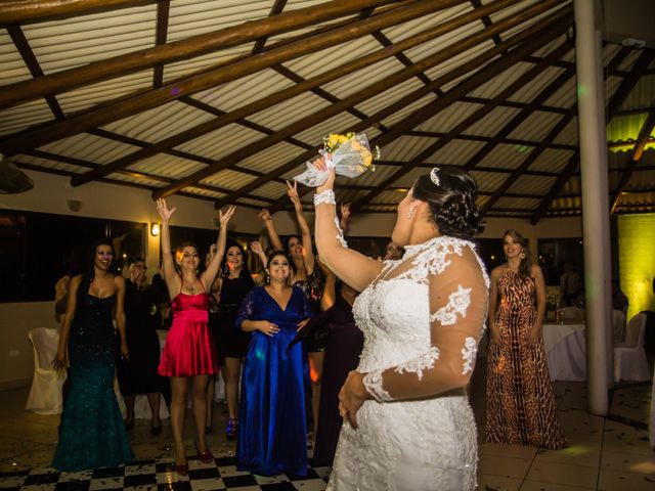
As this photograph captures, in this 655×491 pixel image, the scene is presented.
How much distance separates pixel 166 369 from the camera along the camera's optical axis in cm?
373

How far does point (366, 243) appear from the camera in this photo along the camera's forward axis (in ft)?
49.7

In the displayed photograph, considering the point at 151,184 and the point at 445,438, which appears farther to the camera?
the point at 151,184

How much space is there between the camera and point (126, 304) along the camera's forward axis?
4762 millimetres

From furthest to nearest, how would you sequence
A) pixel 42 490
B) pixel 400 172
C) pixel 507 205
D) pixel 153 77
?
pixel 507 205 → pixel 400 172 → pixel 153 77 → pixel 42 490

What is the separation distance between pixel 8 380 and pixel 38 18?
17.2 feet

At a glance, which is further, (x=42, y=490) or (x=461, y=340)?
(x=42, y=490)

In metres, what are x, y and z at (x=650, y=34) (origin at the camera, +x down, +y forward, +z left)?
(-2.24, 5.88, -3.43)

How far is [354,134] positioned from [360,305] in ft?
1.88

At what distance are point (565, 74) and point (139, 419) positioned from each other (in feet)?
28.9

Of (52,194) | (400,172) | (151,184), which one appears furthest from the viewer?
(400,172)

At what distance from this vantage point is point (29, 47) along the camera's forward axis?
5.10 metres

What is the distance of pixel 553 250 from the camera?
15.5m

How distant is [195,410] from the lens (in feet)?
12.8

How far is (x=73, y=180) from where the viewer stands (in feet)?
28.3

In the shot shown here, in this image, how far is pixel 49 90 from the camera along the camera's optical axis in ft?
16.2

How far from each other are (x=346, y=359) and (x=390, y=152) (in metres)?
8.62

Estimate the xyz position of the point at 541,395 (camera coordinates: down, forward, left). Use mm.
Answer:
(1158, 4277, -1655)

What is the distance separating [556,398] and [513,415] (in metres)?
1.96

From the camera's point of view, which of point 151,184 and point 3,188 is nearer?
point 3,188

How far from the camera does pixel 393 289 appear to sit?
148cm

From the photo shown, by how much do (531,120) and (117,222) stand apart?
8280 millimetres

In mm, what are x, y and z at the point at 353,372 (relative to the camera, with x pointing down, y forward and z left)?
(340, 1479, -70)
